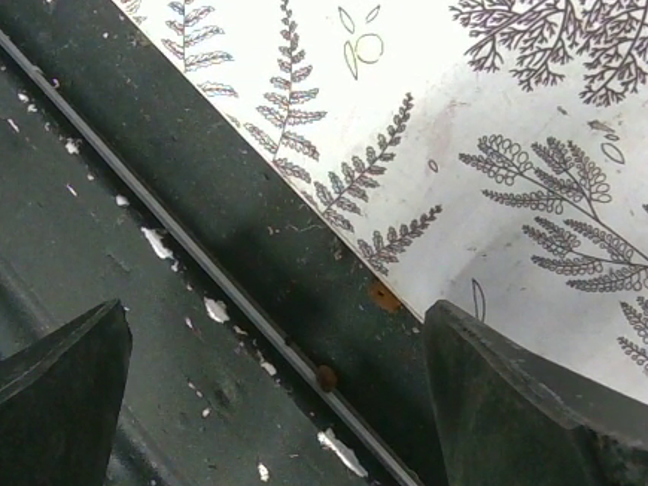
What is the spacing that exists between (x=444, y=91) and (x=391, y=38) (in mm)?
19

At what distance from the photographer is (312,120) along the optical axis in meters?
0.16

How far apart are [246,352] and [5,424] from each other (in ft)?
0.29

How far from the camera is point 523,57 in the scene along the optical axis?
15.2cm

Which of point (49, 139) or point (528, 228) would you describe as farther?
point (49, 139)

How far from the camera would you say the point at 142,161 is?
0.18 metres

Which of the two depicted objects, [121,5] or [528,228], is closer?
[528,228]

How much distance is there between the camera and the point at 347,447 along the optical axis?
162 millimetres

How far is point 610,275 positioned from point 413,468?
0.214 ft

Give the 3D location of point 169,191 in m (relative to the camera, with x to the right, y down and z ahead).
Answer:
(-0.043, -0.014, 0.175)

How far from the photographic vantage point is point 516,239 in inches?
6.01

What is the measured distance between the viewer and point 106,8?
0.592ft

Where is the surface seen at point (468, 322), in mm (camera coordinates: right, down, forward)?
(28, 15, 128)

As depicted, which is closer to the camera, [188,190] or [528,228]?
[528,228]

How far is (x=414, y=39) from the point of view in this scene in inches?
6.23

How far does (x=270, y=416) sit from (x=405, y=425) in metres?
0.03

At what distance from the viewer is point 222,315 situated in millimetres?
169

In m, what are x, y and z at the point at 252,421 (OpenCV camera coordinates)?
(-0.019, 0.046, 0.167)

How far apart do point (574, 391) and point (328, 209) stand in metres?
0.08

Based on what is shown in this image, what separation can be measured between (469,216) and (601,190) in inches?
1.14

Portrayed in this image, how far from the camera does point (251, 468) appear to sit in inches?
6.57
